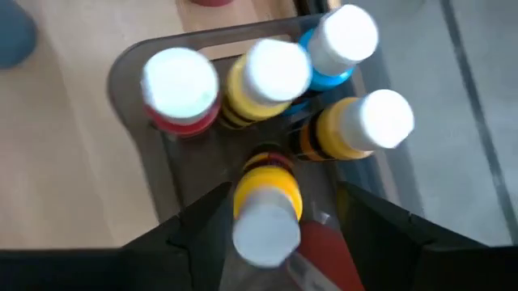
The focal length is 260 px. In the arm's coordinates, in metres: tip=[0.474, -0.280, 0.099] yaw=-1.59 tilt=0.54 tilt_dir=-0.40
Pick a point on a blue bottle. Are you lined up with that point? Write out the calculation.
Blue bottle: pixel (17, 23)
Where the gripper would land: (286, 190)
Gap right in the picture ≈ -0.153 m
Gap up in the picture ≈ 0.100 m
Picture right, in the arm's axes = (cos(yaw), sin(yaw)) = (cos(-1.59), sin(-1.59)) = (-0.019, -1.000)
Picture up, in the arm's axes = (-sin(yaw), cos(yaw)) = (1.000, -0.019)
Move = gap right · picture right + gap up · picture up = -0.153 · (-0.019, -1.000) + 0.100 · (1.000, -0.019) = (0.103, 0.151) m
New position = tip + move = (0.474, -0.280) + (0.103, 0.151) = (0.577, -0.129) m
Length of the move = √(0.103² + 0.151²) = 0.183 m
Lined up (within 0.02 m)? 0.183 ≥ 0.02, so no
